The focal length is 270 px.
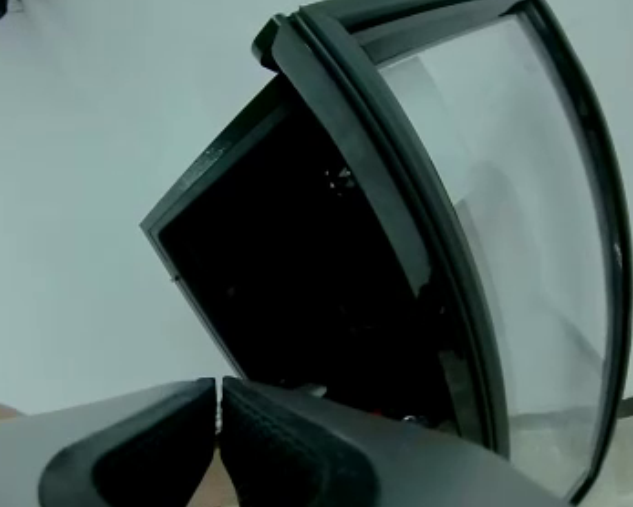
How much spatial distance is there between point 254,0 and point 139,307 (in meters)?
1.015

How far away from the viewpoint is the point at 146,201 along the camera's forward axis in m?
0.893

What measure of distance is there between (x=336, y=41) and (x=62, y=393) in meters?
1.076

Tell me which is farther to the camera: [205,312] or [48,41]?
[48,41]

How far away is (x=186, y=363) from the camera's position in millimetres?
957

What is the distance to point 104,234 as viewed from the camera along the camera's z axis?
0.797 meters

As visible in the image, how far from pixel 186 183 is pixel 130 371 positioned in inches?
33.99

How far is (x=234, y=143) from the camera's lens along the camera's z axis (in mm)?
226

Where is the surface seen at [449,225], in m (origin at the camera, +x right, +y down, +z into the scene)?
(0.069, -0.014, 0.146)

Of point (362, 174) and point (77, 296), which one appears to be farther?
point (77, 296)

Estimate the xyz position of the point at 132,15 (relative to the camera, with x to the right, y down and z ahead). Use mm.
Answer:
(-506, -750, 544)

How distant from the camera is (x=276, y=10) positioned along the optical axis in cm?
48.2

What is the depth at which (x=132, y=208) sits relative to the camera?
0.896 meters

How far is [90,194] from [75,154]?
186 millimetres

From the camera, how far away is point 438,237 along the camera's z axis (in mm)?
148

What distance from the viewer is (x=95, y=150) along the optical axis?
2.653 feet

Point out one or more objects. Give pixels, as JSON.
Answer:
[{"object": "door", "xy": [515, 188]}]
